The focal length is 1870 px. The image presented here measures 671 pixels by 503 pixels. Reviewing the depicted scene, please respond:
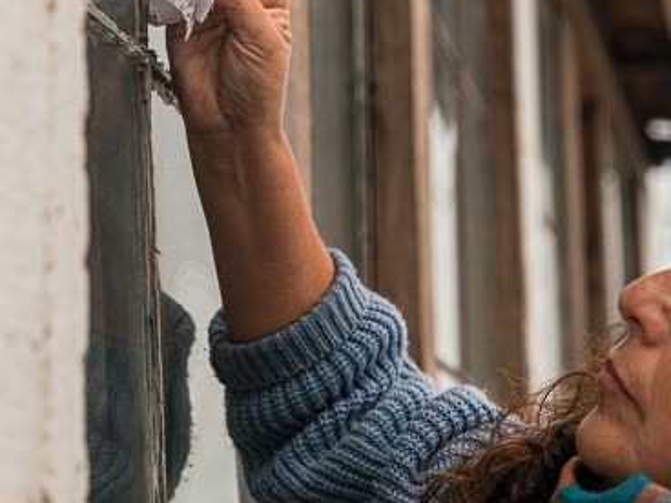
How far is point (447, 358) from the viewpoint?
11.6ft

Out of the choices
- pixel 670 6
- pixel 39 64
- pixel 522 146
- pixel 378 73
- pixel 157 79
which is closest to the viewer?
pixel 39 64

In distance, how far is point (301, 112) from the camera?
2.16m

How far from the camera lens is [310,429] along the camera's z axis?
175 cm

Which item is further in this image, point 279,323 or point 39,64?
point 279,323

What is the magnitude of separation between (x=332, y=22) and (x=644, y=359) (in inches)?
49.6

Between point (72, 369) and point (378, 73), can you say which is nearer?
point (72, 369)

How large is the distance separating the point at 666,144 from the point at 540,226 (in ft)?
13.7

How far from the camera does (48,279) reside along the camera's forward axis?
34.7 inches

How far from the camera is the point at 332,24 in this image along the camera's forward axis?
2703mm

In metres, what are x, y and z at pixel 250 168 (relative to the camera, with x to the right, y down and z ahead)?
(-0.07, -0.07, 1.66)

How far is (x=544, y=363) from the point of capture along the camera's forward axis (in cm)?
492

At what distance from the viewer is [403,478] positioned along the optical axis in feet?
5.82

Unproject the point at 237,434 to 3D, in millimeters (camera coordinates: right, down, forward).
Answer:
(-90, 170, 1763)

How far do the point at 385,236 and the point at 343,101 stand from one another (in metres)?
0.23

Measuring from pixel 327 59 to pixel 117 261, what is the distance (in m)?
1.16

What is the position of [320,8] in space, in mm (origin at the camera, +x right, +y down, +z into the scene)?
(-22, -337, 2584)

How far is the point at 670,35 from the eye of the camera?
710 centimetres

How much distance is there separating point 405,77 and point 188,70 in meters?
1.30

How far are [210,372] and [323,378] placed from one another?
0.20m

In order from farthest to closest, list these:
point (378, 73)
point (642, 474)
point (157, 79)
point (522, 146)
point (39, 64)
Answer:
point (522, 146) → point (378, 73) → point (157, 79) → point (642, 474) → point (39, 64)

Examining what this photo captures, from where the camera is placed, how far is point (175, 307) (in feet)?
5.84
